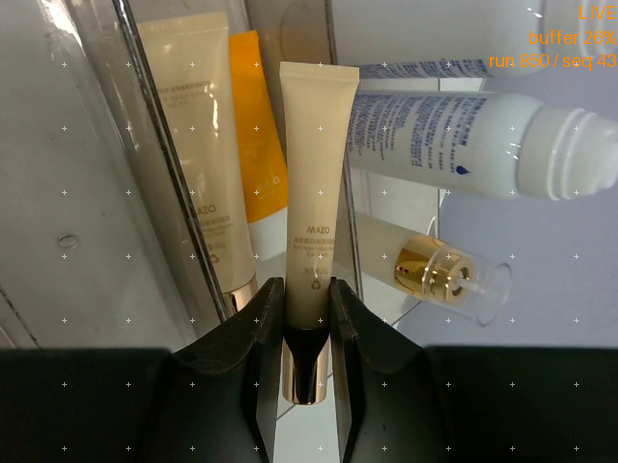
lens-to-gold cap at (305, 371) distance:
12.7 centimeters.
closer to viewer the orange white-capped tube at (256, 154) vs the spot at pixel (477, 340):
The orange white-capped tube at (256, 154).
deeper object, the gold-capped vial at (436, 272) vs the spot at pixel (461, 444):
The gold-capped vial at (436, 272).
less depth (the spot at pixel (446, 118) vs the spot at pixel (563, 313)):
The spot at pixel (446, 118).
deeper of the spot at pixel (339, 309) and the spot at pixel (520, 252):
The spot at pixel (520, 252).
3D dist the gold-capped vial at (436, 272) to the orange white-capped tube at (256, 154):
11.2 centimeters.
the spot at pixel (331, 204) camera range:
12.3 centimeters.
